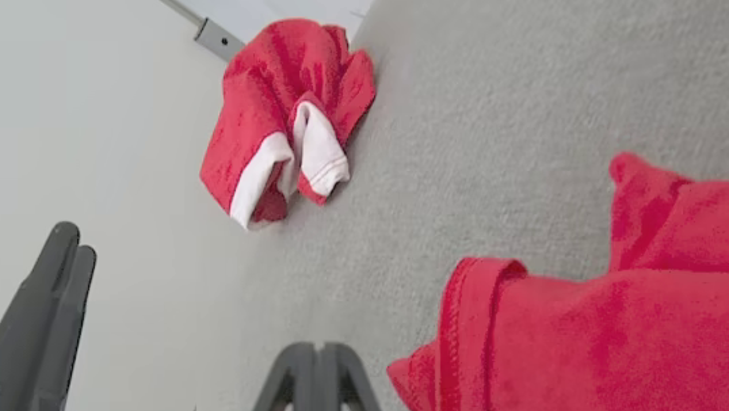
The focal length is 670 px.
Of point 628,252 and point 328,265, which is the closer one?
point 628,252

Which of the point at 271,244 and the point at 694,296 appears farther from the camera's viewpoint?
the point at 271,244

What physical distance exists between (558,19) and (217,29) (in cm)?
89.0

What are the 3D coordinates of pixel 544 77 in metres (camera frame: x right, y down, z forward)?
(0.075, -0.052, 0.290)

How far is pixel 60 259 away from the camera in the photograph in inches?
10.17

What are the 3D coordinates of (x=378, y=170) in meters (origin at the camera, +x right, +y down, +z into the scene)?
(0.008, -0.019, 0.375)

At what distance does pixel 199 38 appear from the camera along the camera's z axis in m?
1.057

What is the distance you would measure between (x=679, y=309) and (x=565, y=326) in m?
0.030

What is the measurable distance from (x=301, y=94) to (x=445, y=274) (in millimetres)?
210

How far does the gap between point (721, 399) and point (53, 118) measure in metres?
0.936

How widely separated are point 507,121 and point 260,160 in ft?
0.638

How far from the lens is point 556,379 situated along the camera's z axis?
7.21 inches

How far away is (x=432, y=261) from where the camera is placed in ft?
0.954

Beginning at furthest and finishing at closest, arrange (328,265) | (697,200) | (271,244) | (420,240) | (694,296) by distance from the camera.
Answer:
1. (271,244)
2. (328,265)
3. (420,240)
4. (697,200)
5. (694,296)

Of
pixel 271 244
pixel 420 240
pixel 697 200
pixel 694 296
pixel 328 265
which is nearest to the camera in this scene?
pixel 694 296

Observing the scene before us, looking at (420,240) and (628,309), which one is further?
(420,240)

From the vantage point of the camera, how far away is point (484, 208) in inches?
10.98

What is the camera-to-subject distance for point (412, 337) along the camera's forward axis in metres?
0.279

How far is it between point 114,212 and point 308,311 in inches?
26.44

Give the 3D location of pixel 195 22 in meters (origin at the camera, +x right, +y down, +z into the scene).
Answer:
(-0.272, -0.292, 1.089)

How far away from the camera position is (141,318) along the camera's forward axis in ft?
3.195

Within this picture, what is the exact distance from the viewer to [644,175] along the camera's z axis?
20.4cm

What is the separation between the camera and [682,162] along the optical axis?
8.36 inches
